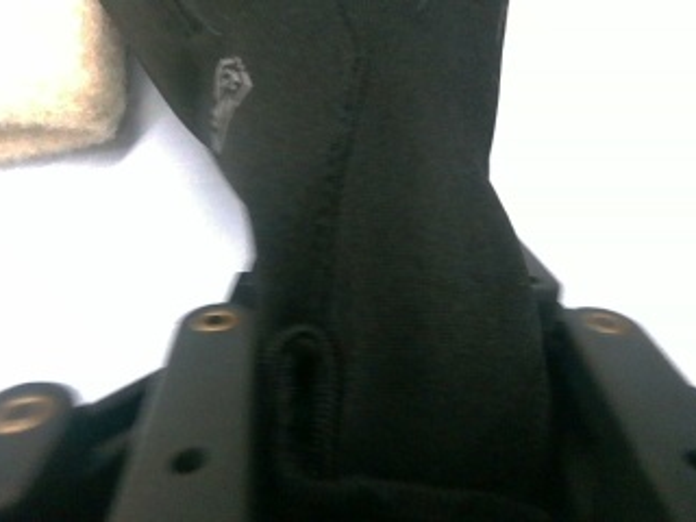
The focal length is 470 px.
Operator: Distance of the spot at pixel [259, 185] from camera < 200 millimetres? Reply YES or NO.
Robot: YES.
Operator: distance from camera to the black glove at [403, 218] in mm? Roughly is fine. Say it as you would aloud.
Robot: Seventy-six millimetres.
Operator: What is the direct line distance between the spot at pixel [494, 420] and the spot at pixel [338, 392] in mm? Roughly is fine. Say it as you would aloud.
Robot: Twenty-three millimetres.
Operator: How much distance separates the camera from the spot at pixel [586, 351] in mm? Roughly is fine. Say it as you would aloud.
Robot: Seventy millimetres.
Operator: Depth of the spot at pixel [668, 405] from the viewer in mm? Roughly is fine. Say it as you would aloud.
Robot: Fifty-nine millimetres.
Operator: Find the real distance, not the image one, between the black glove at [403, 218] and the spot at pixel [668, 405]. Report lengths in mm. Roughly is fine. Say it as you would aloud.
Robot: Forty-four millimetres.
Operator: Roughly how far is the spot at pixel [349, 399] from the spot at pixel [586, 351] in the actual scene in mm? Roughly is fine. Say it as you would aloud.
Robot: Thirty-six millimetres.
Operator: Depth reading at the spot at pixel [349, 399] in mm? Roughly is fine. Say it as you would aloud.
Robot: Seventy millimetres.
